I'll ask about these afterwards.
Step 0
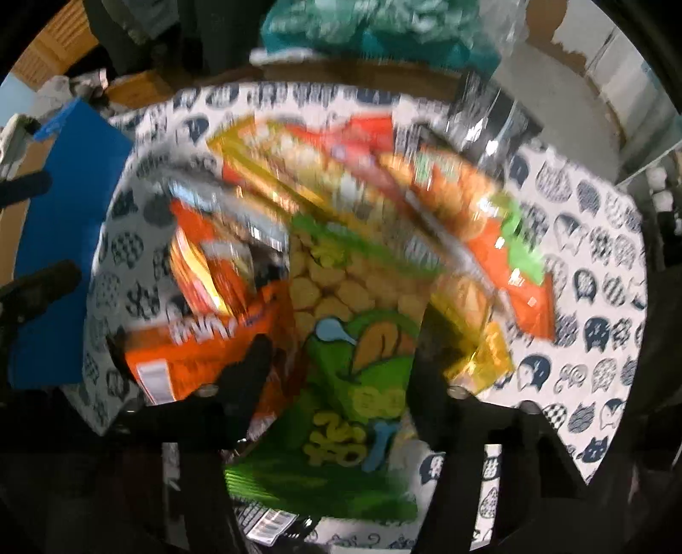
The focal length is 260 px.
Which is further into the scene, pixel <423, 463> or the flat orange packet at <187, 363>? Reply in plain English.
Pixel <423, 463> is the farther one.
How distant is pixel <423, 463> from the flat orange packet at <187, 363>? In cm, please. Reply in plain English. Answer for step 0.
The distance is about 18.7 centimetres.
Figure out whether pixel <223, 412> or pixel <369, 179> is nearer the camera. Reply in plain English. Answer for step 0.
pixel <223, 412>
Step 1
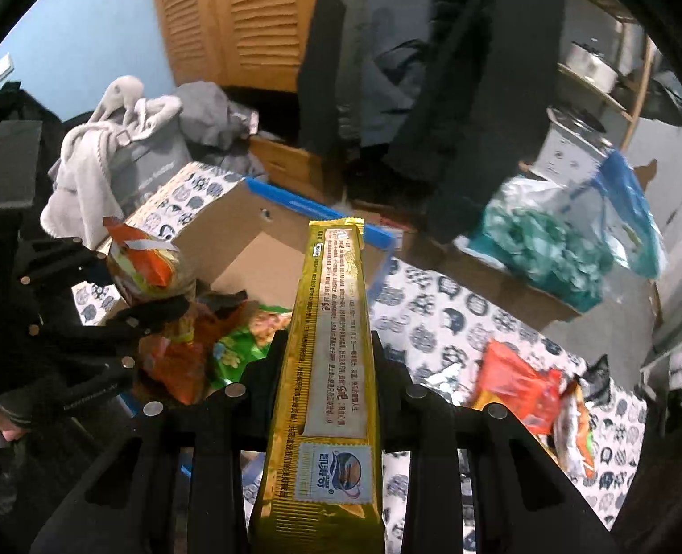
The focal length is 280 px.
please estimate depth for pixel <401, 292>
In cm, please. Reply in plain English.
Roughly 37.4 centimetres.
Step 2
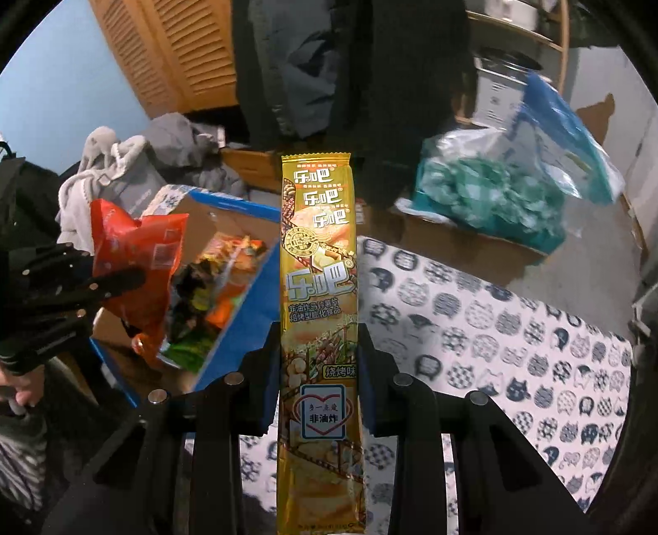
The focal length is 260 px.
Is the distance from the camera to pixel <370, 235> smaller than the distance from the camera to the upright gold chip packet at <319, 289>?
Nope.
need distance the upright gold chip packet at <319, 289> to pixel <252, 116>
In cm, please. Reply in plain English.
It comes to 65.4 centimetres.
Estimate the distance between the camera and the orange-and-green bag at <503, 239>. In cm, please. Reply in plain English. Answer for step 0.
Roughly 13.6 centimetres from the viewpoint.
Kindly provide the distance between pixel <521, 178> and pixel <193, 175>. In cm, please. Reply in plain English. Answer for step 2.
About 100.9 centimetres, straight-line.
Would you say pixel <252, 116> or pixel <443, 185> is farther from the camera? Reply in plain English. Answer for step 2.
The more distant is pixel <252, 116>.
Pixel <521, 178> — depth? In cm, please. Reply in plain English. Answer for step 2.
About 34.9 centimetres from the camera.
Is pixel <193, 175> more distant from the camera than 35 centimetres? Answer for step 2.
Yep.
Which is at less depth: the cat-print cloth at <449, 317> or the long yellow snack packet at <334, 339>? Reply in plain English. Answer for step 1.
It looks like the long yellow snack packet is nearer.
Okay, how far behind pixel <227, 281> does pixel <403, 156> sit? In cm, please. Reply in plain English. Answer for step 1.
About 18.2 centimetres further away.
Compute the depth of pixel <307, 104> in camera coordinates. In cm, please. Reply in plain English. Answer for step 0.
19.7 centimetres.
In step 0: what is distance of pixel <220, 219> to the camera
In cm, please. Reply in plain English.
I'd say 15.7 centimetres.
